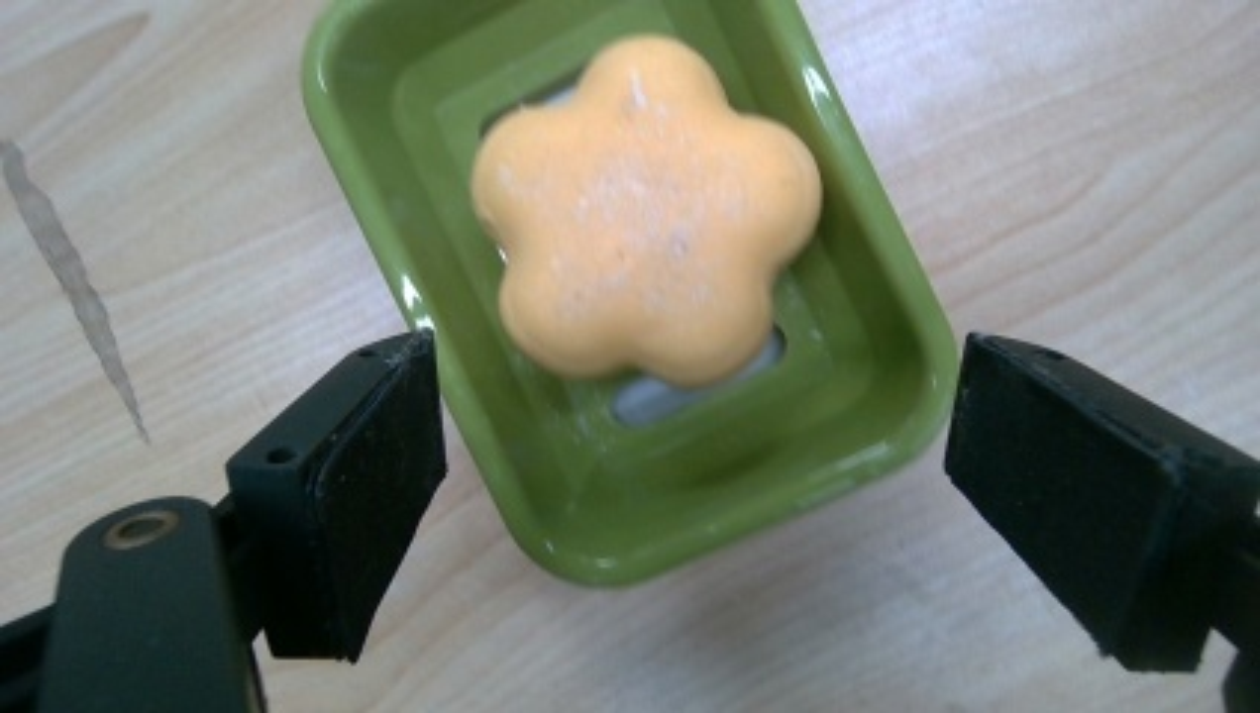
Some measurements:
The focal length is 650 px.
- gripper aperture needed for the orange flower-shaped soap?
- It measures about 6.4 centimeters.
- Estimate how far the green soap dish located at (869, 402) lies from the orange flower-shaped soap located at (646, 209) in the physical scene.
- Roughly 6.3 centimeters.
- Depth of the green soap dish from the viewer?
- 13.6 centimeters, roughly.
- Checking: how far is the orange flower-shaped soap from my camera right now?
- About 11.4 centimeters.
